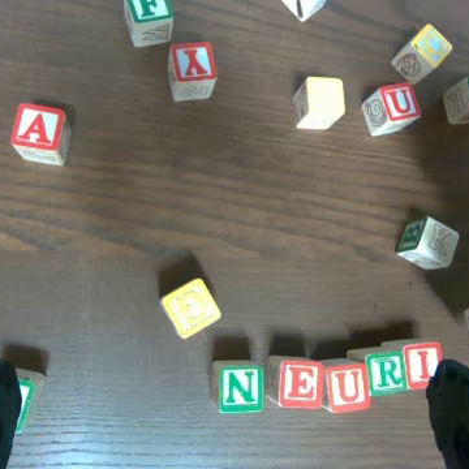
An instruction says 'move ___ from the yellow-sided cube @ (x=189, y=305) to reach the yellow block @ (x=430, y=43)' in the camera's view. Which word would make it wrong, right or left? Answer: left
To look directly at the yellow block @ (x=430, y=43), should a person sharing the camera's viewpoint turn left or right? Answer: right
